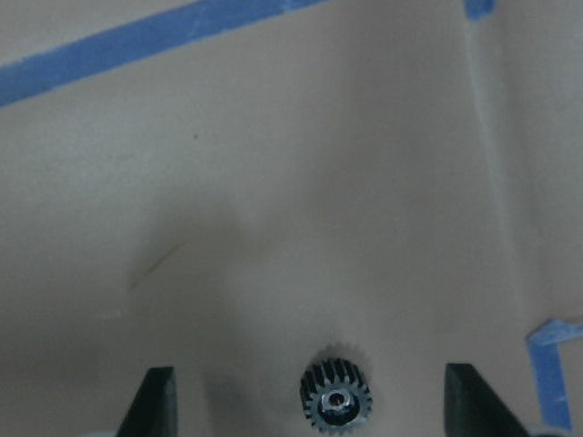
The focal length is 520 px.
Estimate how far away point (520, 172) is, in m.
0.160
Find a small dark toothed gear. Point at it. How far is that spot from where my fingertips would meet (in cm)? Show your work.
Where the fingertips would meet: pixel (307, 384), depth ≈ 16.0 cm
Small dark toothed gear: pixel (333, 386), depth ≈ 16.3 cm
Ahead = object depth - fingertip depth = 16.3 - 16.0 = 0.3 cm
Right of the fingertips ≈ 0.8 cm
Down from the fingertips ≈ 0.2 cm
Total distance = √(ahead² + right² + down²) = √(0.3² + 0.8² + 0.2²) = 0.9 cm
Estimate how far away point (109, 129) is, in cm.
14.8
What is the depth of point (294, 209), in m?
0.158
